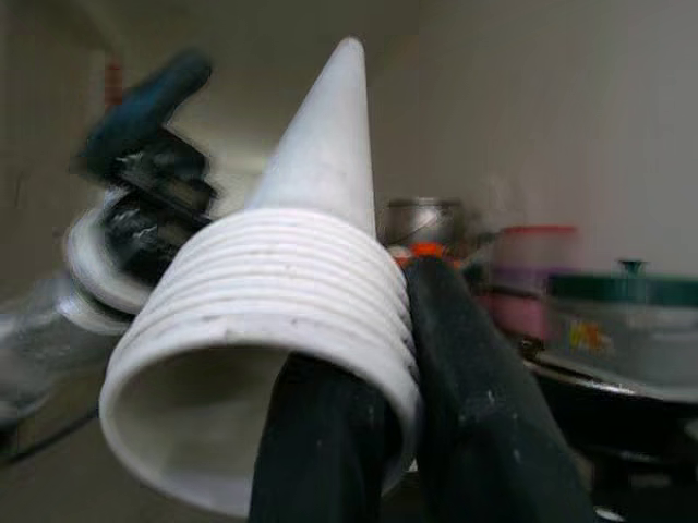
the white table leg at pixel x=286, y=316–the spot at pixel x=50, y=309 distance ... 0.26 meters
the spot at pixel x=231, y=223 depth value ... 0.07 meters
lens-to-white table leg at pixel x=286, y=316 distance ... 0.06 meters
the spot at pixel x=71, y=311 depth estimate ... 0.25 meters
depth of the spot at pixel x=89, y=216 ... 0.24 meters
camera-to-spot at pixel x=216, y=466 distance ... 0.08 meters
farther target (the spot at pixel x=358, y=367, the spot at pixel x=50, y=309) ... The spot at pixel x=50, y=309
